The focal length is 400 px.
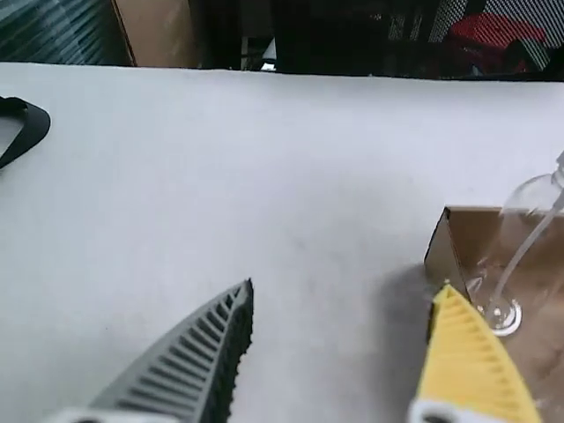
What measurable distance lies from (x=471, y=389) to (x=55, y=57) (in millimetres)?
1046

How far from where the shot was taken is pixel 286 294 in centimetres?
25.2

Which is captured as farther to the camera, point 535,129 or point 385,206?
point 535,129

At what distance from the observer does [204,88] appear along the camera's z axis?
1.427 ft

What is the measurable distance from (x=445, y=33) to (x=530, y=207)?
446 millimetres

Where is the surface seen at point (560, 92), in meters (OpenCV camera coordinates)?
(0.302, -0.132, 0.431)

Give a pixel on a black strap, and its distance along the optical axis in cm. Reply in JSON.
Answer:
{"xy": [22, 131], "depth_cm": 35.9}

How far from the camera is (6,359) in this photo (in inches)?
8.66

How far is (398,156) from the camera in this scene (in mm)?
354

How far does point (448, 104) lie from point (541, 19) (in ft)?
0.80

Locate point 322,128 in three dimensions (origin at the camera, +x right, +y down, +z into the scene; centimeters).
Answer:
(3.8, -8.2, 38.4)

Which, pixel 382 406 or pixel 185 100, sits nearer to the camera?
pixel 382 406

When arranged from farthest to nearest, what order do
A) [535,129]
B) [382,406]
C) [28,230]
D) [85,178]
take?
[535,129]
[85,178]
[28,230]
[382,406]

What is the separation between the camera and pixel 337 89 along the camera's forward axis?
436 millimetres

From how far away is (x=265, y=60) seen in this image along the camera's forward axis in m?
0.72

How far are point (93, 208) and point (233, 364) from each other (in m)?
0.25

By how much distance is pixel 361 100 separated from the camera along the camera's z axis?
0.42 metres

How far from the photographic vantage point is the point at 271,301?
9.76 inches
